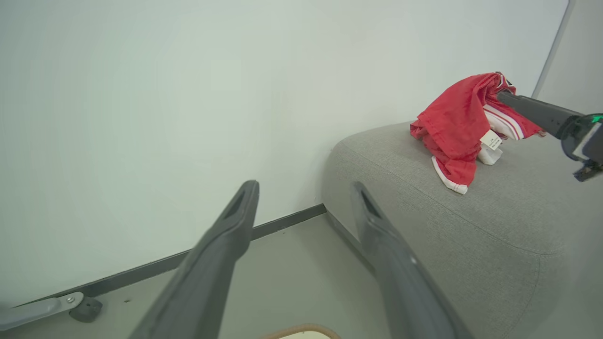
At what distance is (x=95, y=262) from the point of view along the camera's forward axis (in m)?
0.557

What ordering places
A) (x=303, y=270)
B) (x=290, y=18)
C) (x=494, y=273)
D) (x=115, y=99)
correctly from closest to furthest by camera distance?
1. (x=494, y=273)
2. (x=115, y=99)
3. (x=290, y=18)
4. (x=303, y=270)

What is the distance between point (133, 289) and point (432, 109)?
89.0cm

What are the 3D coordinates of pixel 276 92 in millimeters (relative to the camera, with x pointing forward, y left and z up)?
(593, 66, 227)

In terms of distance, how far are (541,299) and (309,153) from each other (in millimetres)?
598

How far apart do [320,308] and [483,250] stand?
1.303ft

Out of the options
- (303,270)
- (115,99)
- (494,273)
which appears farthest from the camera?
(303,270)

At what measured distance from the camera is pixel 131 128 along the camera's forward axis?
0.474 metres

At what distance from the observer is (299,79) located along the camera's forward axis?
60.5 centimetres

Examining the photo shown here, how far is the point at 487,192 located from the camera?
16.73 inches

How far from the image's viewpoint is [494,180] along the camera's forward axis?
17.69 inches

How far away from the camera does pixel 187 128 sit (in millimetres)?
528

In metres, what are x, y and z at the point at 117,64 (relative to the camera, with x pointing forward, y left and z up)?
(0.415, 0.349, 0.218)

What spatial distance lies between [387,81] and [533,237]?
1.923ft

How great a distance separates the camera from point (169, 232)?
0.624 m

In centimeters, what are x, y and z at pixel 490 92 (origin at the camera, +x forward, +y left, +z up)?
(45.8, -38.7, 18.0)

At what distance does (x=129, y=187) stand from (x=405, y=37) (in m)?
0.878

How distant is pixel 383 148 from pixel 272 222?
0.437 m

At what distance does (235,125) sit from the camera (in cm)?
58.1

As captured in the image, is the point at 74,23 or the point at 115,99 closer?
the point at 74,23

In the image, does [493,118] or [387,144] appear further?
[387,144]

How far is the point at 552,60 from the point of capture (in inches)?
42.00

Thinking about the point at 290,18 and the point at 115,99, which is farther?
the point at 290,18
